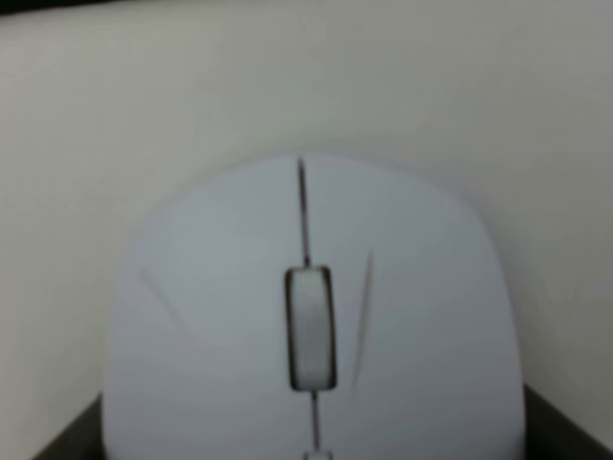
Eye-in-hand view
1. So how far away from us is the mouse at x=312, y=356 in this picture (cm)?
9.0
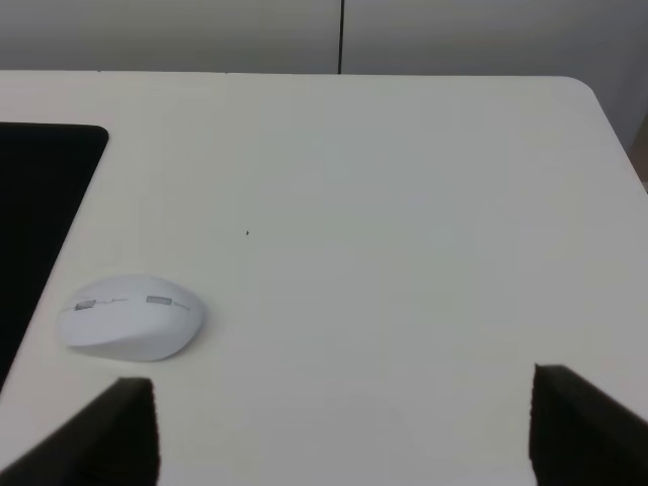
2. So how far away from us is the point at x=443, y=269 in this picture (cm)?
47.2
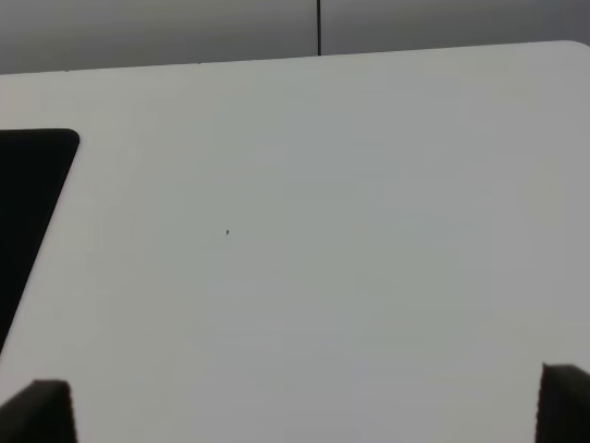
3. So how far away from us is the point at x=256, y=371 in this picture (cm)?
41.2
